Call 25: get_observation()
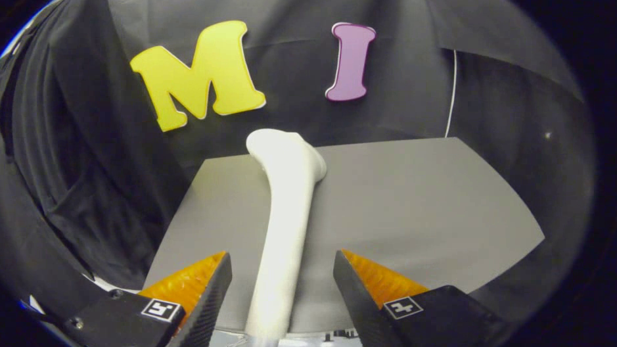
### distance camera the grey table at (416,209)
It's about 21.3 cm away.

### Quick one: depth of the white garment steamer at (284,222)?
15.9 cm or so.

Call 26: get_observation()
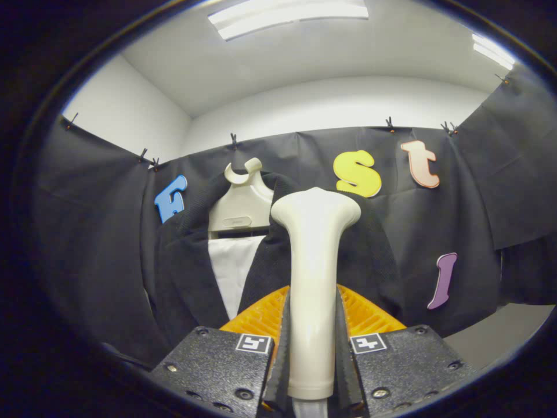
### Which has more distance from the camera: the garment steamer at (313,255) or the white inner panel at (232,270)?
The white inner panel, it's more distant.

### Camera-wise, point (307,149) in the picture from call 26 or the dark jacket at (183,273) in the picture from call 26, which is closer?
The closer one is the dark jacket at (183,273) in the picture from call 26.

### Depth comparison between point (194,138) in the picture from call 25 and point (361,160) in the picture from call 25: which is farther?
Farther: point (194,138) in the picture from call 25

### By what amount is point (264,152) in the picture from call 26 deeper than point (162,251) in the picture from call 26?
It's 64.1 cm farther away.

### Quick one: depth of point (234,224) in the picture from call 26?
It's about 27.5 cm away.

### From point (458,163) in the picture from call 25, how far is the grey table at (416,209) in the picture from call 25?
Looks like 14.8 cm.

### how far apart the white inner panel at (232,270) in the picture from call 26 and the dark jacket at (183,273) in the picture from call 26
About 8.3 cm, straight-line.

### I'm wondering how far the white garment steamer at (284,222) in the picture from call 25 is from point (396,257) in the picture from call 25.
I get 11.0 cm.

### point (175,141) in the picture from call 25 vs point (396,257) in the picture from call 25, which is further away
Point (175,141) in the picture from call 25 lies farther out.

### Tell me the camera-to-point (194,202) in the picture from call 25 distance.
It's 26.0 cm away.

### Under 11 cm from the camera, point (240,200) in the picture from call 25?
No.

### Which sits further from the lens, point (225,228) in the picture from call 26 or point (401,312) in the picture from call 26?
It would be point (225,228) in the picture from call 26.

